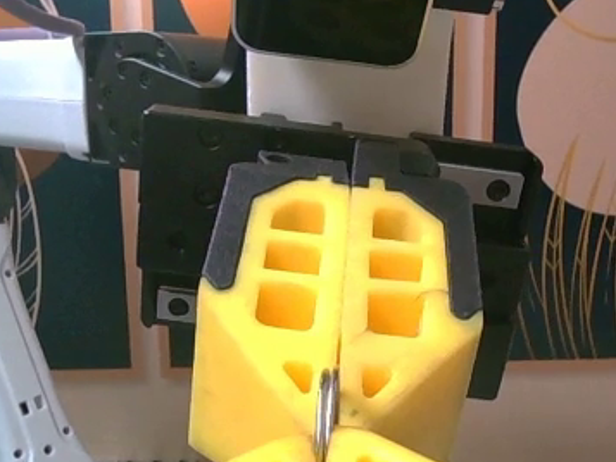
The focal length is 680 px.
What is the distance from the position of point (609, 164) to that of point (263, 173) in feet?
2.187

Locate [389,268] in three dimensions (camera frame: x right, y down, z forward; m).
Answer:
(0.016, 0.007, 0.132)

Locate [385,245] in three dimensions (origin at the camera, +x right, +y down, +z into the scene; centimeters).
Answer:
(1.5, 0.3, 13.3)

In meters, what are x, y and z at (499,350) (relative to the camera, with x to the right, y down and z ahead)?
(0.051, 0.032, 0.180)

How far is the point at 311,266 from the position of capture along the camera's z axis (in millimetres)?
132

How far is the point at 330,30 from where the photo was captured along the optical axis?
0.158 meters

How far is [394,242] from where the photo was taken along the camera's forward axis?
0.440 ft

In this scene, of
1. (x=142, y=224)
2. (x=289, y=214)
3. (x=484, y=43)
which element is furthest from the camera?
(x=484, y=43)

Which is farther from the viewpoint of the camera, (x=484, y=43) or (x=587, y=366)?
(x=587, y=366)

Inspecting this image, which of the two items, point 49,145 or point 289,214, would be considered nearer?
point 289,214

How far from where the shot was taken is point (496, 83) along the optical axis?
0.704m

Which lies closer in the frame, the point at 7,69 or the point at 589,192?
the point at 7,69

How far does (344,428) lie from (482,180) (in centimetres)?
10.7

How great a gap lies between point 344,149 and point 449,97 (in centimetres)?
55.3

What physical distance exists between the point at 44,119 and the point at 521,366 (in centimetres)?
60.4

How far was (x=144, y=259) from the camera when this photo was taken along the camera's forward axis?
0.176m

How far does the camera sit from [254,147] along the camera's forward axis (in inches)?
6.72

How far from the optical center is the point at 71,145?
31.2 centimetres

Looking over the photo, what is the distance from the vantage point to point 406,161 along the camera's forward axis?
161 mm

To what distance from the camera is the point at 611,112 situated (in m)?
0.714

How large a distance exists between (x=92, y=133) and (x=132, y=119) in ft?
0.101

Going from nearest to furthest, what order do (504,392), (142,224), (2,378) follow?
1. (142,224)
2. (2,378)
3. (504,392)
